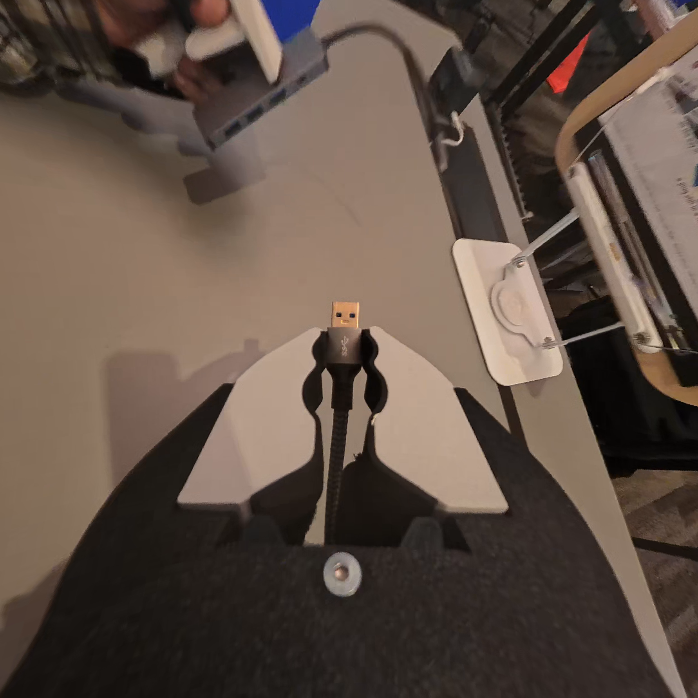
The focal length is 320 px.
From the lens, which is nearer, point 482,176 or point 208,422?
point 208,422

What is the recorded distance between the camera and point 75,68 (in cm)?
27.3

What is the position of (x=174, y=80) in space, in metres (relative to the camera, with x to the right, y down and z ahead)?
(-0.146, -0.225, 0.267)

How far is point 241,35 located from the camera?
0.698ft

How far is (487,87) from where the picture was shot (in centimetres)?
232.9

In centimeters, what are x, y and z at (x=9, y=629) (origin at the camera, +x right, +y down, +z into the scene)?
(-20.9, 17.3, 18.7)

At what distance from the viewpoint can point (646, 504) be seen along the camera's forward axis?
66.92 inches

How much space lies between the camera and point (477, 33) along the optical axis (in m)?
1.977

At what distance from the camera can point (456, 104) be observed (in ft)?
1.798

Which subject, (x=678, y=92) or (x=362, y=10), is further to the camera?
(x=362, y=10)

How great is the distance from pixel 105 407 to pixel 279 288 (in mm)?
184

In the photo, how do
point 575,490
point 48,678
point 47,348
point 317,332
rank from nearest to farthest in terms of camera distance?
point 48,678 → point 317,332 → point 47,348 → point 575,490

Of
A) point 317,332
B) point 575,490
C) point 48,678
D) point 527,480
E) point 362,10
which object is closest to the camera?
point 48,678

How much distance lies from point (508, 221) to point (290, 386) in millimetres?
599

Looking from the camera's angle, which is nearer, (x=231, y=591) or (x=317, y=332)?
(x=231, y=591)

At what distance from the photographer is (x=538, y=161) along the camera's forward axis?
236.5 cm

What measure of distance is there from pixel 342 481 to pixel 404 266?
10.88 inches

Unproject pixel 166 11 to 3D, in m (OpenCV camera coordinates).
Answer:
(-0.139, -0.256, 0.244)

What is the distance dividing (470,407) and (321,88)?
0.533 meters

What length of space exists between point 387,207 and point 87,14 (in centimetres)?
32.4

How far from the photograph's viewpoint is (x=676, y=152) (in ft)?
0.962

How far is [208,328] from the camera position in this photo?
0.291 meters

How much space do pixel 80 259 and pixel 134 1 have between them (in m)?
0.189
